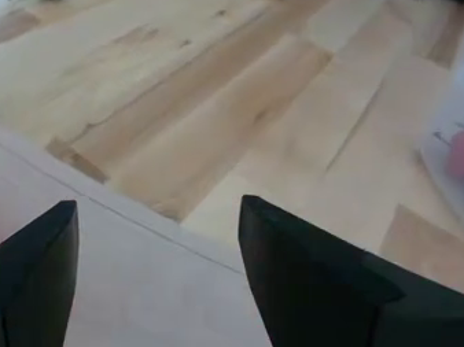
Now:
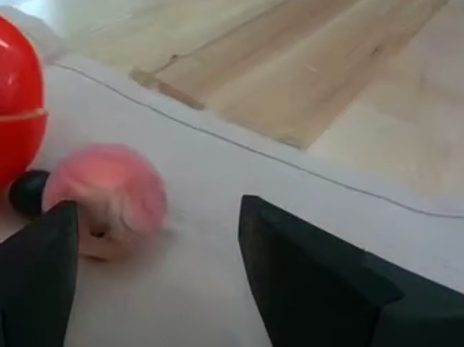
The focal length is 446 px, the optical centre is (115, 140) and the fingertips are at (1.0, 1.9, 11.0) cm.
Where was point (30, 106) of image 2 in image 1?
out of view
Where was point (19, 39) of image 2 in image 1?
out of view
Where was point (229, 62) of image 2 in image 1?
[135, 130]
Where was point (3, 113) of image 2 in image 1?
out of view
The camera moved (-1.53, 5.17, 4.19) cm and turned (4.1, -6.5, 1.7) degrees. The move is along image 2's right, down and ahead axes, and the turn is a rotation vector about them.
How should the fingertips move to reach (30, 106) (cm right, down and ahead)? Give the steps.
In image 1: out of view, so can't triangulate
Depth ≈ 12.1 cm
Right of the camera = (x - centre x) * depth / focal length = (30 - 115) * 12.1 / 446 = -2.3 cm
Down from the camera = (y - centre y) * depth / focal length = (106 - 140) * 12.1 / 446 = -0.9 cm
Offset = (right, down, depth) - fingertips = (-2.3, -0.9, 12.1) - (1.0, 1.9, 11.0) = (-3.3, -2.8, 1.1) cm
Between the fingers? no
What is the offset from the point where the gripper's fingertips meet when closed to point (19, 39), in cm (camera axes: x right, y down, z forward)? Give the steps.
In image 1: out of view, so can't triangulate
Depth ≈ 12.4 cm
Right of the camera = (x - centre x) * depth / focal length = (19 - 115) * 12.4 / 446 = -2.7 cm
Down from the camera = (y - centre y) * depth / focal length = (39 - 140) * 12.4 / 446 = -2.8 cm
Offset = (right, down, depth) - fingertips = (-2.7, -2.8, 12.4) - (1.0, 1.9, 11.0) = (-3.7, -4.7, 1.4) cm
Between the fingers? no
